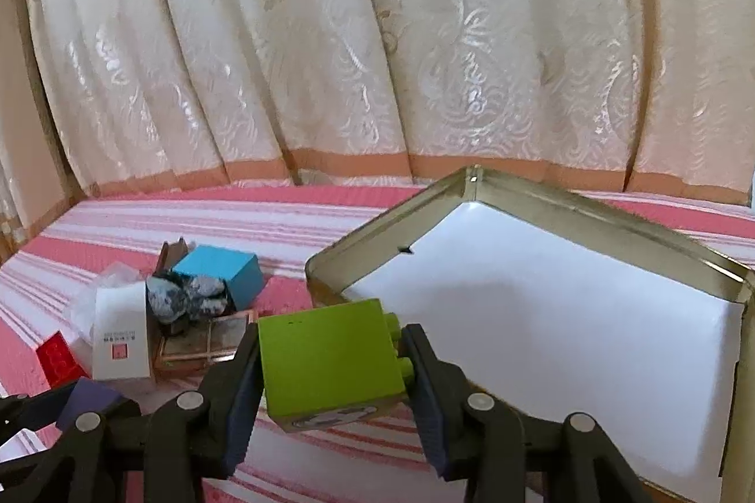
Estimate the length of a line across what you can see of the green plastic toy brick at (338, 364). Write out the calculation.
True span ~ 3.8 cm
Opposite edges: (263, 377), (398, 355)
Span in pixels = sqrt((398 - 263)**2 + (377 - 355)**2) = 137 px
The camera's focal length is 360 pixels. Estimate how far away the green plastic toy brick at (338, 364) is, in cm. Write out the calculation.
Distance = focal length * true span / span in pixels = 360 * 3.8 / 137 = 10.0 cm
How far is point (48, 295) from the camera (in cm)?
32.3
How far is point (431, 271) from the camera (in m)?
0.260
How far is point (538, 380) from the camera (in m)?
0.167
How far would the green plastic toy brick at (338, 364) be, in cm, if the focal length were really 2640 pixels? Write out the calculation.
Distance = focal length * true span / span in pixels = 2640 * 3.8 / 137 = 73.2 cm
